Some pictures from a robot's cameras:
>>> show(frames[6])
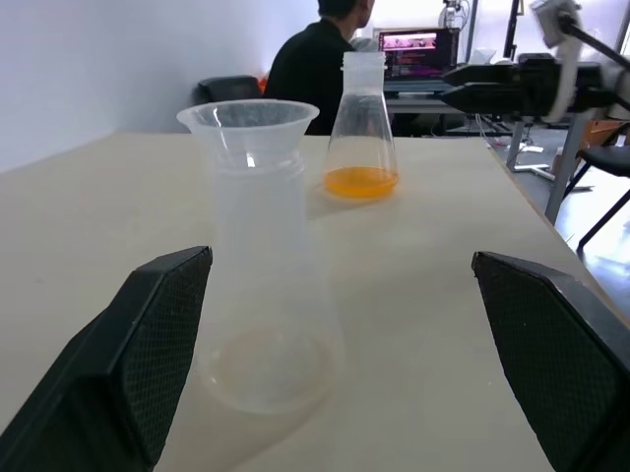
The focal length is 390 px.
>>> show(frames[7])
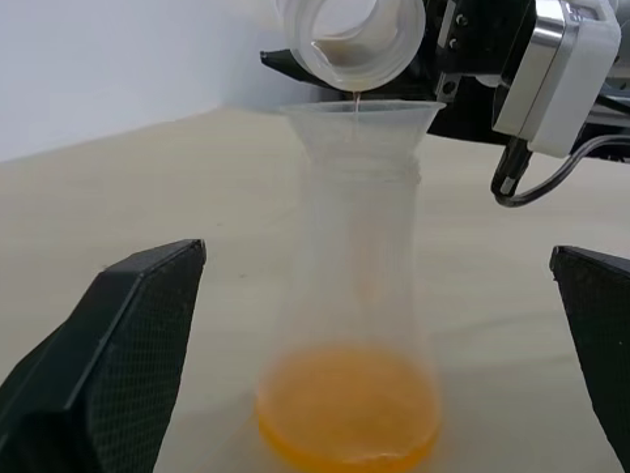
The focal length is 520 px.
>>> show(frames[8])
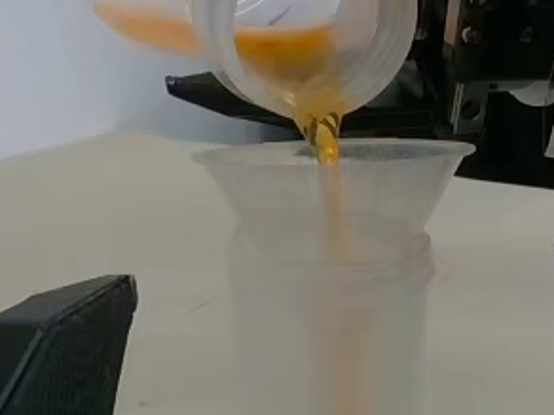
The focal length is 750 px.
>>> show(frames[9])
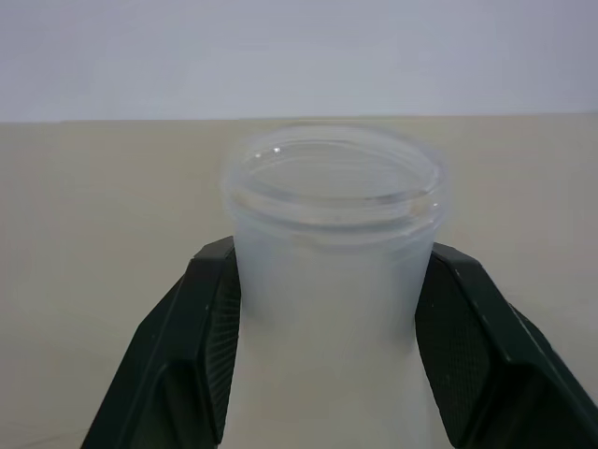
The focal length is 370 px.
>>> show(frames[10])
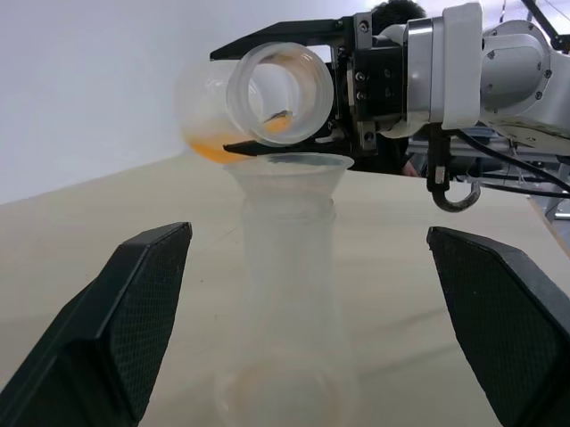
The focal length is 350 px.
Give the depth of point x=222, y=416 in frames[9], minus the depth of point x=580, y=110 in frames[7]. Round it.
-11 centimeters
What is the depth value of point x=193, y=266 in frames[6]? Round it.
9 centimeters
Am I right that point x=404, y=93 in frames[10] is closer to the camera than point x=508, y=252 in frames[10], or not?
no
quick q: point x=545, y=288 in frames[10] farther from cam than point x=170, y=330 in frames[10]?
no
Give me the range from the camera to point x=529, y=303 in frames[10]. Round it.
6 centimeters
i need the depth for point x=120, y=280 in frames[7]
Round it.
7 centimeters
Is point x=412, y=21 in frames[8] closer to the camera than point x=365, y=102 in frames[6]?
yes
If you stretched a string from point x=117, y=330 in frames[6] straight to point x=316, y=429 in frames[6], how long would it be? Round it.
16 centimeters
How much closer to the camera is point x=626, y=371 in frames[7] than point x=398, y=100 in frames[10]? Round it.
10 centimeters
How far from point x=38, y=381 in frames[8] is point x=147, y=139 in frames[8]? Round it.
82 centimeters
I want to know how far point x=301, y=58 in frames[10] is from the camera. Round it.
17 centimeters
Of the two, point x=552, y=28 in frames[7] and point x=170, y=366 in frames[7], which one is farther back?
point x=552, y=28 in frames[7]
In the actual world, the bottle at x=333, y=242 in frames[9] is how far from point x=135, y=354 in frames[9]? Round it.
4 centimeters
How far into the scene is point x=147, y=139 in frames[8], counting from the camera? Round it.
88 centimeters
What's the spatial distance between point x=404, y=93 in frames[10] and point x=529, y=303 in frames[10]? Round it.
14 centimeters
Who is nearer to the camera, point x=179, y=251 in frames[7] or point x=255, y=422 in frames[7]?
point x=179, y=251 in frames[7]
